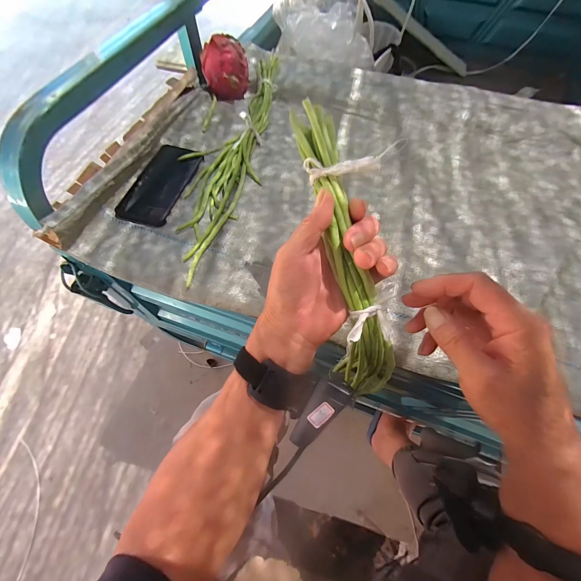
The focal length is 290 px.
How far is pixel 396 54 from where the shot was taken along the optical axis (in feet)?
3.551

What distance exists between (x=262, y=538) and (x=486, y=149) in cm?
72.6

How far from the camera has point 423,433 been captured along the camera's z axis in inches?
23.05

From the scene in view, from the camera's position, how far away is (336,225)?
0.258 m

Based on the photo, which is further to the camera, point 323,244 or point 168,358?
point 168,358

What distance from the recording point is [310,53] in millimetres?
792

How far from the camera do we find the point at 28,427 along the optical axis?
108.7 centimetres

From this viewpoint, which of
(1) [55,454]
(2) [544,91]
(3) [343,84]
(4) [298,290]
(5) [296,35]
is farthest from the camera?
(2) [544,91]

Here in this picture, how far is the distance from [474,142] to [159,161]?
0.630 meters

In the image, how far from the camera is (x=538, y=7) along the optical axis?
1.060m

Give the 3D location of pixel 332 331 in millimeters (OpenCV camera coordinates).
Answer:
(39, 39, 267)

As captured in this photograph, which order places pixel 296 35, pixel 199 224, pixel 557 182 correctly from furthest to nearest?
pixel 296 35 → pixel 557 182 → pixel 199 224

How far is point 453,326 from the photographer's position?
0.231 m

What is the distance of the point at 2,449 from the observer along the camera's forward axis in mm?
1044

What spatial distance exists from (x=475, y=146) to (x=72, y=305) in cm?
161.6

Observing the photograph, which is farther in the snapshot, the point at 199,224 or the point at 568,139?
the point at 568,139

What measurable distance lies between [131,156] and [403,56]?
1.275m

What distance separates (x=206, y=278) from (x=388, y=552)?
69.0 centimetres

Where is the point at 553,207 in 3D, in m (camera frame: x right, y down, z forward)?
(0.435, -0.138, 0.474)

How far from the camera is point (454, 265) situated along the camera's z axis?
411mm

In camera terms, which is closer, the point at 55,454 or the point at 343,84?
the point at 343,84

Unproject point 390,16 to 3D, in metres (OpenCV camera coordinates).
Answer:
(0.378, -1.032, 1.079)

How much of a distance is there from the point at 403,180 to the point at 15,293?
1746 mm
